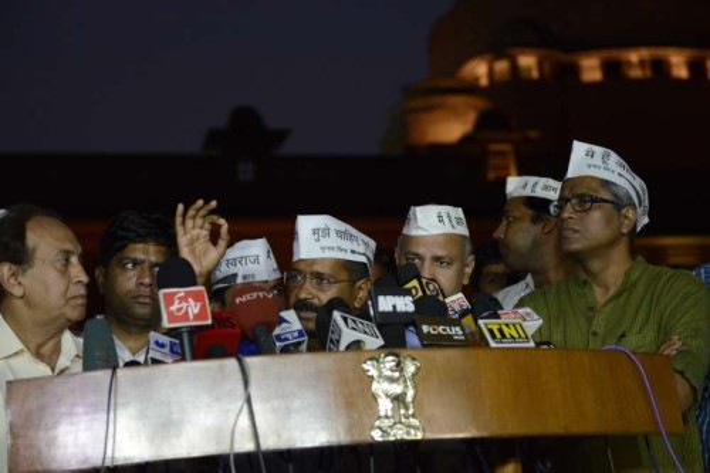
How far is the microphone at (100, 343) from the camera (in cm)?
220.9
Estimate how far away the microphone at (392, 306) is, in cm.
221.5
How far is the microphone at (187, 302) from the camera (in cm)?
207.2
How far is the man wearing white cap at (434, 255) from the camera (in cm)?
388.9
